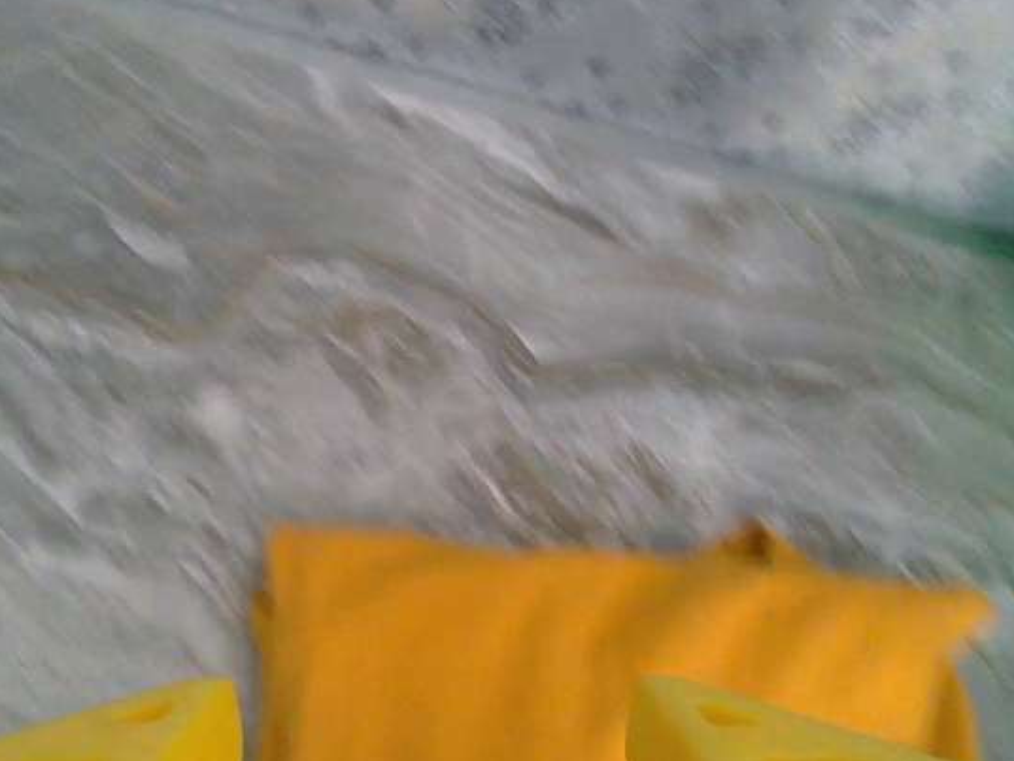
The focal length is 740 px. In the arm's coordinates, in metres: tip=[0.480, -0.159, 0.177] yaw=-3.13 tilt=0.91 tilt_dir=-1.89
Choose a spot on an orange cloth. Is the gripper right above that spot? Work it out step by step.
Orange cloth: at (448, 684)
Going straight down, the gripper lands at: (241, 739)
Error right in the picture ≈ 0.057 m
Error up in the picture ≈ 0.016 m
Picture right, in the arm's axes = (cos(yaw), sin(yaw)) = (cos(-3.13), sin(-3.13)) = (-1.000, -0.012)
Picture up, in the arm's axes = (-sin(yaw), cos(yaw)) = (0.012, -1.000)
Move = error right × picture right + error up × picture up = 0.057 × (-1.000, -0.012) + 0.016 × (0.012, -1.000) = (-0.057, -0.017) m
Goal = tip + move = (0.480, -0.159) + (-0.057, -0.017) = (0.423, -0.176) m
Distance to move = √((-0.057)² + (-0.017)²) = 0.059 m
Lined up (within 0.02 m)? 0.059 ≥ 0.02, so no
